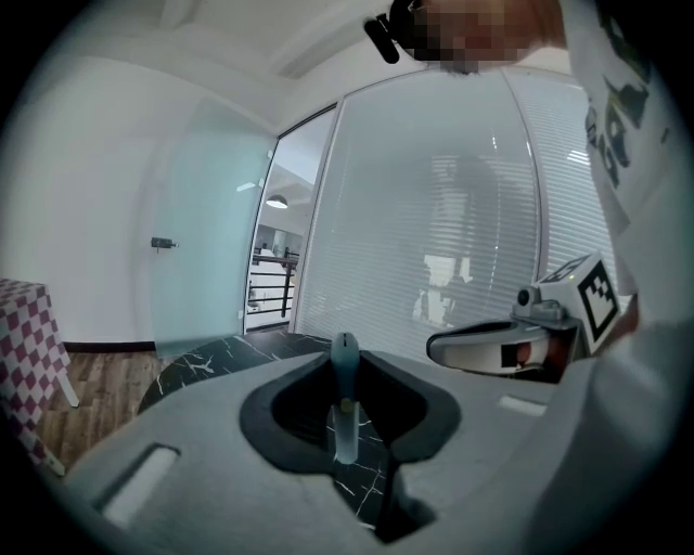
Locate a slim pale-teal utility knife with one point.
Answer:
(343, 398)

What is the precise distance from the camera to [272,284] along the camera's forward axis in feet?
7.511

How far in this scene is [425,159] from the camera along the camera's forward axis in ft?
2.011

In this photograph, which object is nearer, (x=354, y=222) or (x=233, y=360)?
(x=233, y=360)

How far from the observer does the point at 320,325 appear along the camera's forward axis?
926 mm

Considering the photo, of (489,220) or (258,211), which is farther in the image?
(258,211)

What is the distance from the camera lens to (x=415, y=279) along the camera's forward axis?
0.645 m

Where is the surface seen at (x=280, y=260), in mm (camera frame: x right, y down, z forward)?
(-958, -206, 2220)

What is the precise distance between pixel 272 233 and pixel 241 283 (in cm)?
172.1

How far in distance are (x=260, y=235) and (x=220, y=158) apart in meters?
1.966

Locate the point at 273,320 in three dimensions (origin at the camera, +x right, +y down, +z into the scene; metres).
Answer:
(-1.136, 0.697, 2.342)

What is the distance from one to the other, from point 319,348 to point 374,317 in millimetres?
292

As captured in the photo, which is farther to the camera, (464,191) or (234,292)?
(234,292)

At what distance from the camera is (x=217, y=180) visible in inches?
44.13

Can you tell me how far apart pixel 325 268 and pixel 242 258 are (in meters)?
1.162

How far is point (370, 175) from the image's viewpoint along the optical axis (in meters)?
0.770

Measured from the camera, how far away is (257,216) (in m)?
1.555

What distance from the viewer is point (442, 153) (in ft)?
1.860
